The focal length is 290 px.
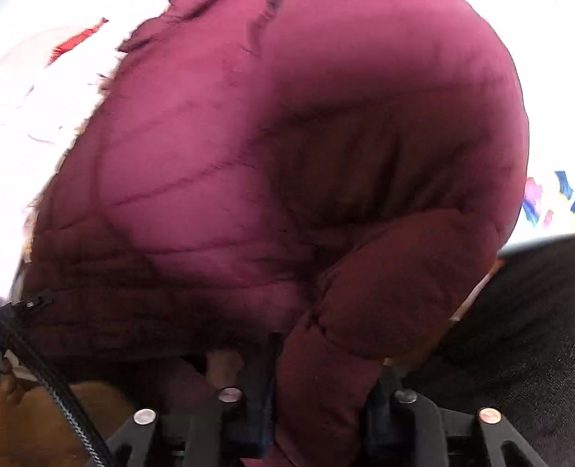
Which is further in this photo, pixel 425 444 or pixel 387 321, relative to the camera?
pixel 387 321

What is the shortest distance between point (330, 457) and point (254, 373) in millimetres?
39

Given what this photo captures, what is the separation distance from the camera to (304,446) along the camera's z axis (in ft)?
0.24

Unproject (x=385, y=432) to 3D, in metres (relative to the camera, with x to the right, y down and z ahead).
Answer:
(0.027, 0.055, 0.062)

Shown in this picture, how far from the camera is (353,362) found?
0.08 metres

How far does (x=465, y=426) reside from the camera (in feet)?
0.18

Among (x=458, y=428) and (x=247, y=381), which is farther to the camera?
(x=247, y=381)

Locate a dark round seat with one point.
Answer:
[549,341]

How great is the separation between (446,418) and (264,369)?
61 millimetres

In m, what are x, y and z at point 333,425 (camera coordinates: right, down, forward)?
(0.013, 0.059, 0.073)

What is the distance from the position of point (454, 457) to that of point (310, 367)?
0.05 m

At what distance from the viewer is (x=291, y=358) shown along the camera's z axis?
0.281 ft

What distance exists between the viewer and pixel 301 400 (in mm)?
77

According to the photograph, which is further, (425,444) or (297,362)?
(297,362)

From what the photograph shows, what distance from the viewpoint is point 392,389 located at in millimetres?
75

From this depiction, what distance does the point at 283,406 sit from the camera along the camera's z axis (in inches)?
3.10

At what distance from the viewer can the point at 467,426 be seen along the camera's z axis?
5.5 cm
